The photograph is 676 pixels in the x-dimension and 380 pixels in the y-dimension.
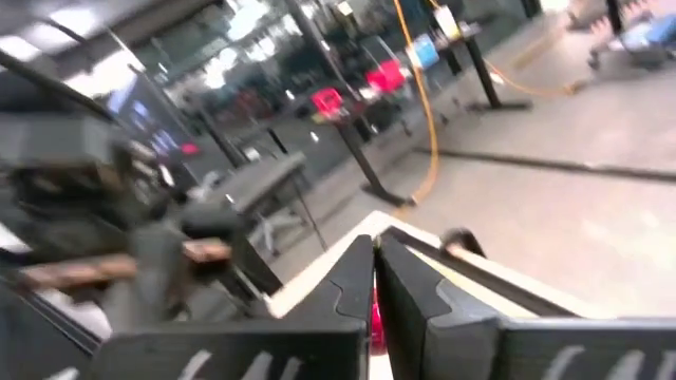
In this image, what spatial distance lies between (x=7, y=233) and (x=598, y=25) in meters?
4.875

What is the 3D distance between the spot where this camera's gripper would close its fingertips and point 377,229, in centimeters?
71.2

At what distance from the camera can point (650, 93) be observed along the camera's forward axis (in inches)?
89.18

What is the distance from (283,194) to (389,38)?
221.9cm

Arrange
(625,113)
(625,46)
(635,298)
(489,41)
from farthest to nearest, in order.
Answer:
(489,41), (625,46), (625,113), (635,298)

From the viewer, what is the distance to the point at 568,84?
2.929 m

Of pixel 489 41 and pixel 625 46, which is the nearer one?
pixel 625 46

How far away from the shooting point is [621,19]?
310.5 centimetres

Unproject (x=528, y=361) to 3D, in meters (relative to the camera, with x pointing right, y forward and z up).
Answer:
(0.020, 0.037, -0.018)

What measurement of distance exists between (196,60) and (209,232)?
3.879 m

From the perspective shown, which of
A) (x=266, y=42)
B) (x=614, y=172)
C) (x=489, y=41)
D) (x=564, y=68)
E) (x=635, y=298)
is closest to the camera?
(x=635, y=298)

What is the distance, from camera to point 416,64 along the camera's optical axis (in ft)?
8.278

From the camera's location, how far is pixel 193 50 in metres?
3.532

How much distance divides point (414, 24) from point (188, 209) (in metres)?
4.411

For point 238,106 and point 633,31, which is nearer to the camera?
point 633,31

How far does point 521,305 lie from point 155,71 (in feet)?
12.884

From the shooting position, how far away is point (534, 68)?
364.6 centimetres

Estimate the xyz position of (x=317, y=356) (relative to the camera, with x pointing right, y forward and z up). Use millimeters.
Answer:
(-3, 36, -18)

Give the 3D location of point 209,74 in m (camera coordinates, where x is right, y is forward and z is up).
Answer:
(-1.434, 3.635, 1.233)

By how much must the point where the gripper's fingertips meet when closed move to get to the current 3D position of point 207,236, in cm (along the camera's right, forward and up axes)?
(-10.7, 13.3, -1.4)

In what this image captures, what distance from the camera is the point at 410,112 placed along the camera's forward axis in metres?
4.280

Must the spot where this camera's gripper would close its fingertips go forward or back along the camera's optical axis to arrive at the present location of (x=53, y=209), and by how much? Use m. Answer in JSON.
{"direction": "forward", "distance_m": 0.086}

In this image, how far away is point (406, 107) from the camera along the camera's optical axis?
166.56 inches

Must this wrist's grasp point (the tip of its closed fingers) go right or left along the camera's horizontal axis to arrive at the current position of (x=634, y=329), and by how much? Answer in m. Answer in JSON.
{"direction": "right", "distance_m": 0.019}

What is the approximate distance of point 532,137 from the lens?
2556mm

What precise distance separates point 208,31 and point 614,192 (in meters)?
3.714

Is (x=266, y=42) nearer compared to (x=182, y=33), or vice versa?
(x=182, y=33)
